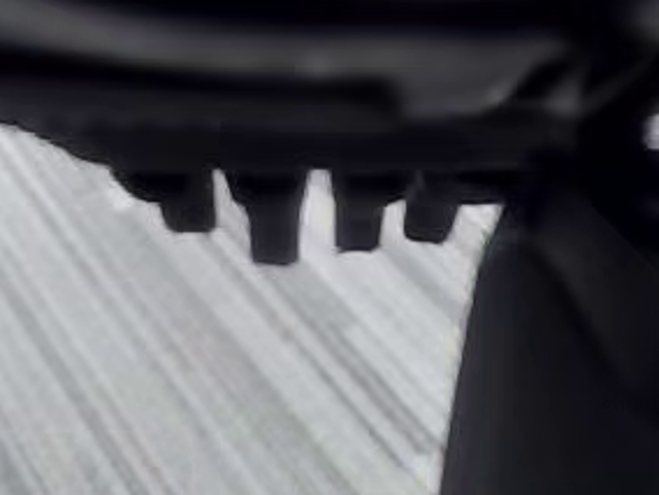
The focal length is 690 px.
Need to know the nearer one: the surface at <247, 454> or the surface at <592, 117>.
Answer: The surface at <592, 117>.
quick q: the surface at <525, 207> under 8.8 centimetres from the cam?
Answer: Yes.
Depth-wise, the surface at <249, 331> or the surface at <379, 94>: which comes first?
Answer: The surface at <379, 94>.
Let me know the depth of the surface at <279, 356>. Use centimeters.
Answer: Around 63.2 centimetres.
